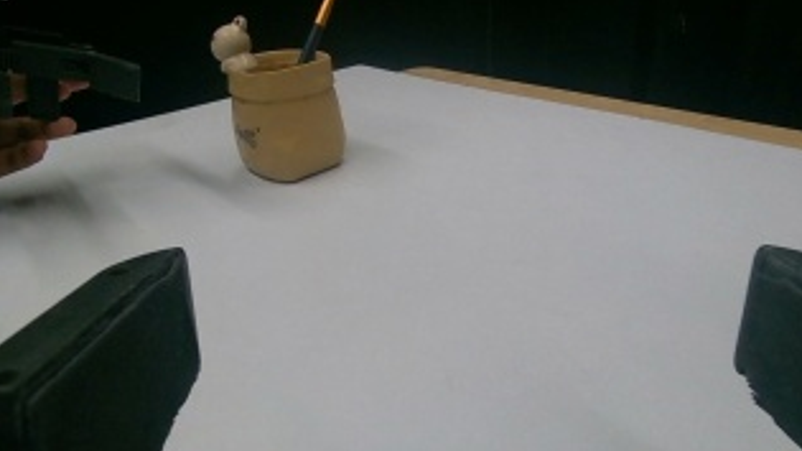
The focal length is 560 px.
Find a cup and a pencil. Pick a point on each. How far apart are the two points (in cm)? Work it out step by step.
Cup: at (286, 105), depth ≈ 36.6 cm
Pencil: at (309, 57), depth ≈ 39.2 cm
Difference across the image ≈ 4.2 cm
Depth difference = 39.2 - 36.6 = 2.6 cm
Straight-line distance = √(difference across the image² + depth difference²) = √(4.2² + 2.6²) = 4.9 cm
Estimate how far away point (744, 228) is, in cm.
28.7
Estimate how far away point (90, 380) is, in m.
0.06
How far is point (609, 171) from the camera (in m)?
0.36
